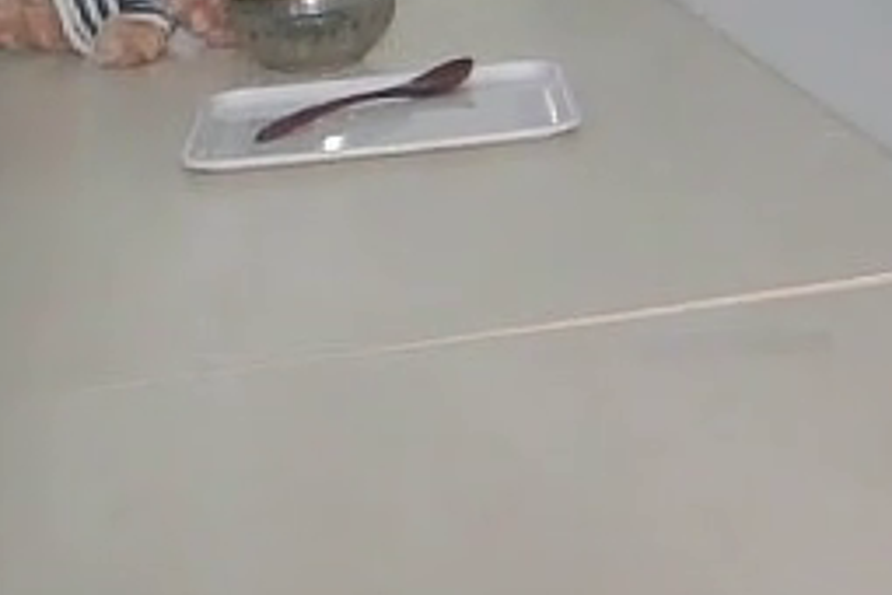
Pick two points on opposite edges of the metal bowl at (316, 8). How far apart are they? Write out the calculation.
Actual span ≈ 13.4 cm
Edges: (229, 15), (393, 15)
Apparent span = 393 − 229 = 164 px
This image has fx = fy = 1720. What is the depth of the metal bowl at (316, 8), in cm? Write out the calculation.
Distance from the camera = focal length × actual span ÷ apparent span = 1720 × 13.4 ÷ 164 = 140.5 cm
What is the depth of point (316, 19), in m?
1.385
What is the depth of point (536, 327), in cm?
84.1
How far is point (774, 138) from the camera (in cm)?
108.8
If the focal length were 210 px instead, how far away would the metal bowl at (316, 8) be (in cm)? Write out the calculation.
Distance from the camera = focal length × actual span ÷ apparent span = 210 × 13.4 ÷ 164 = 17.2 cm
